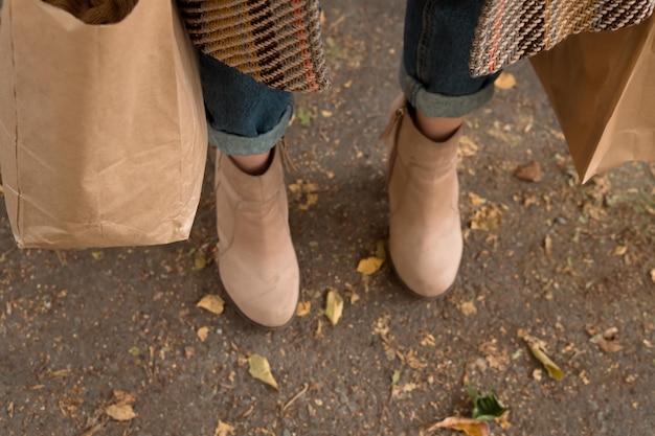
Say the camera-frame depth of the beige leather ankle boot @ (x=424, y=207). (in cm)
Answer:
Roughly 127.8 centimeters.
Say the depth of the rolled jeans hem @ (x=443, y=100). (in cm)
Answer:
Roughly 112.5 centimeters.
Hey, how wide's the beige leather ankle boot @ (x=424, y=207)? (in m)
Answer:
About 0.087 meters, judging by the image.
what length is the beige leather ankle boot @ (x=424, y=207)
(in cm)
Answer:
I'd say 26.0 centimeters.
